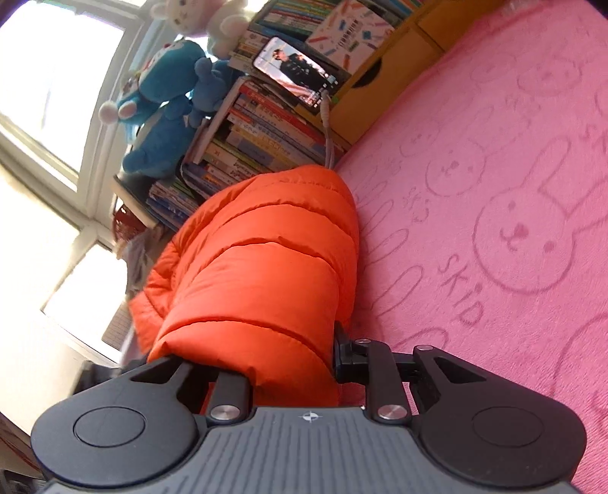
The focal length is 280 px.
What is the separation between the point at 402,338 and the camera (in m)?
0.16

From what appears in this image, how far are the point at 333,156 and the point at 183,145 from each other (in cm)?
29.4

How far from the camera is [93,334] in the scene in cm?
64.3

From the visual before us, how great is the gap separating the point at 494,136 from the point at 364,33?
299mm

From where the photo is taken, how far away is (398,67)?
0.35 metres

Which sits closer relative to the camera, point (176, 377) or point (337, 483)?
point (337, 483)

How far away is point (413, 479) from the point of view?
37 millimetres

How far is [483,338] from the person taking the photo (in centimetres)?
11.2

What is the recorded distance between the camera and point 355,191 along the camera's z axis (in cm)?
34.6

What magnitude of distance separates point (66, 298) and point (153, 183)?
1.619ft

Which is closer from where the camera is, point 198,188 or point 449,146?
point 449,146

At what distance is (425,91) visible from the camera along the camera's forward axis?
315 millimetres

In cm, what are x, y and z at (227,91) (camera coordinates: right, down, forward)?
(-15.0, -31.7, 44.3)

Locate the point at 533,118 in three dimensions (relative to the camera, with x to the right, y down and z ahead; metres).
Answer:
(0.160, -0.102, 0.135)

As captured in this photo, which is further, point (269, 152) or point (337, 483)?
point (269, 152)

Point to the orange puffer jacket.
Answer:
(262, 266)

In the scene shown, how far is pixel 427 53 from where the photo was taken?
12.66 inches

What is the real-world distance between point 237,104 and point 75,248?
0.75m
